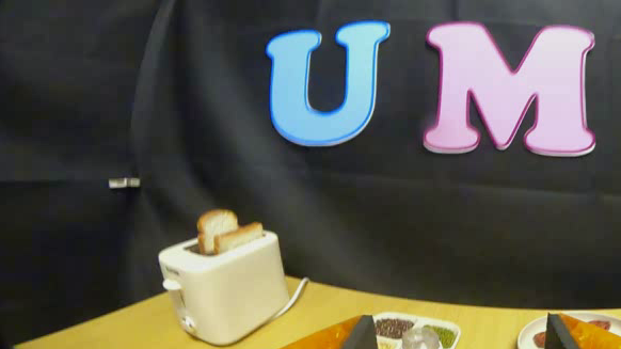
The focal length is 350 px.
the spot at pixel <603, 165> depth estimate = 473 mm
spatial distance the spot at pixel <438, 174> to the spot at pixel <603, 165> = 327 mm
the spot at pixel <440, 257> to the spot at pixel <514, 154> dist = 282 mm
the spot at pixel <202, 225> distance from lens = 574 mm
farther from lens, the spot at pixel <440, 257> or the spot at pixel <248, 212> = the spot at pixel <248, 212>
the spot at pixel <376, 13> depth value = 691 mm
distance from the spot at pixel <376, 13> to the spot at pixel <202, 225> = 594 mm
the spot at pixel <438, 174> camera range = 640 mm
